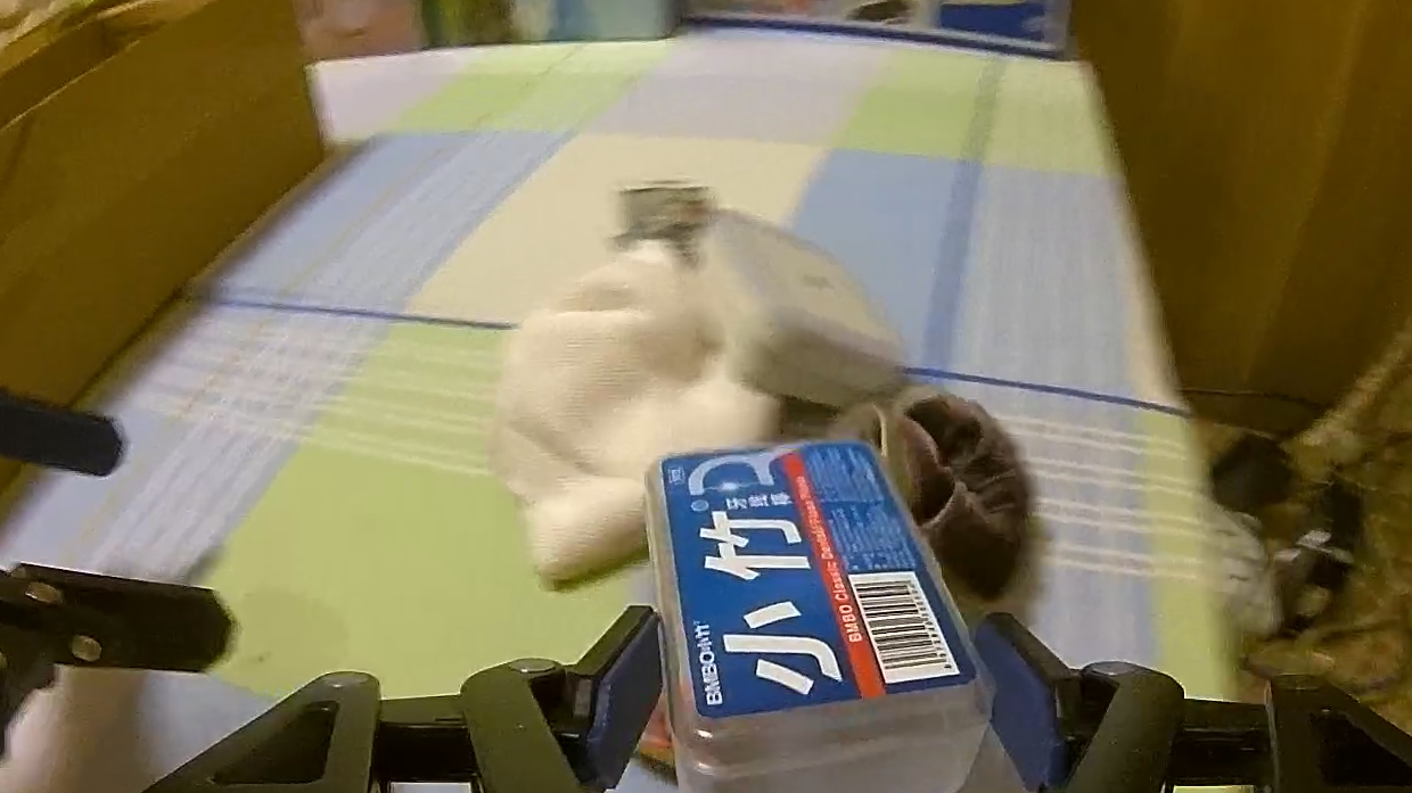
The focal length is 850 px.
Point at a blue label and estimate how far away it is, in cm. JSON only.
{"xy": [818, 584], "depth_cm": 13.2}
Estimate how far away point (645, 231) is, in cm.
33.3
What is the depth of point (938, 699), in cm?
11.7
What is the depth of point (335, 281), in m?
0.35
